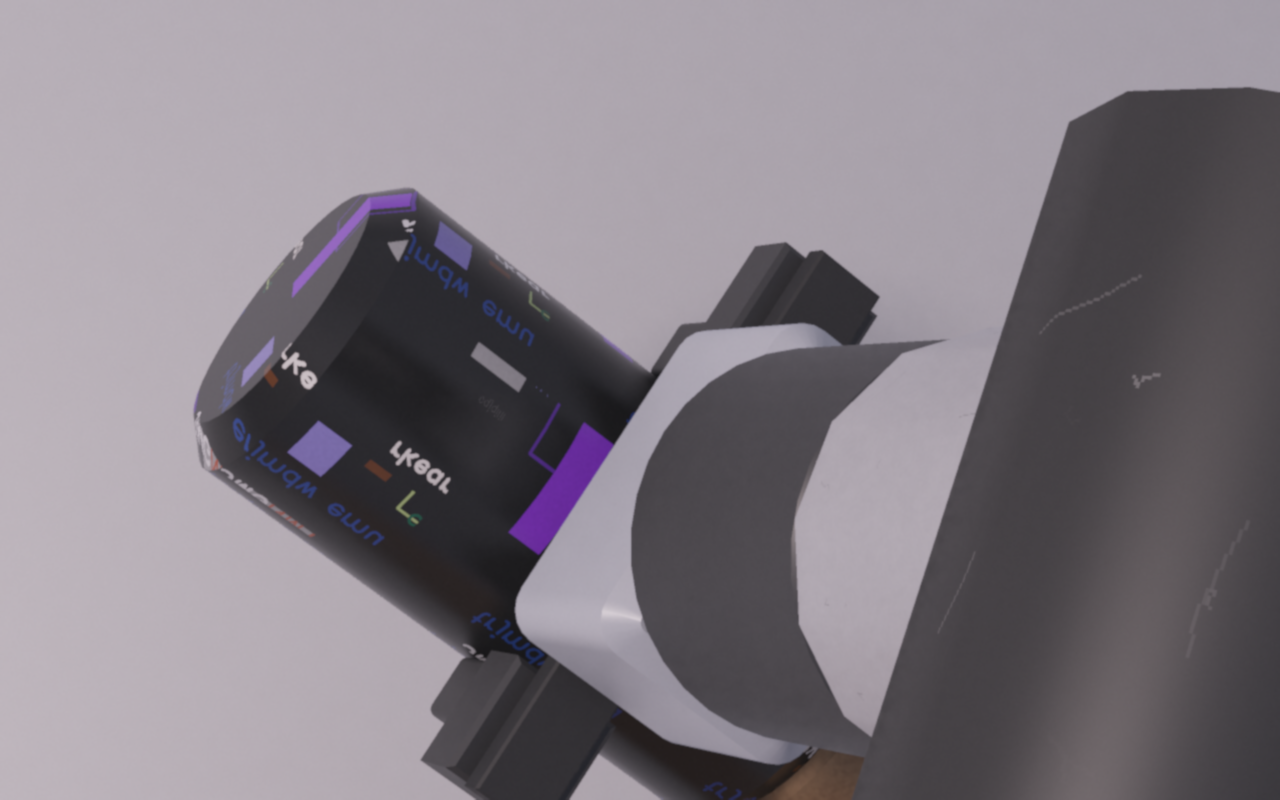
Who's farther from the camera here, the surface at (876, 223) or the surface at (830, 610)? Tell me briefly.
It's the surface at (876, 223).
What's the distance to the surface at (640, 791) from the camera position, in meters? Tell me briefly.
Roughly 0.71 m from the viewpoint.
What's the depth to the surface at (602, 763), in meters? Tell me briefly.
0.71 m or so.
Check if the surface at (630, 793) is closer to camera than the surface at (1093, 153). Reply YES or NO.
NO
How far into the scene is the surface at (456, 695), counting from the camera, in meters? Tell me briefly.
The camera is 0.57 m from the surface at (456, 695).
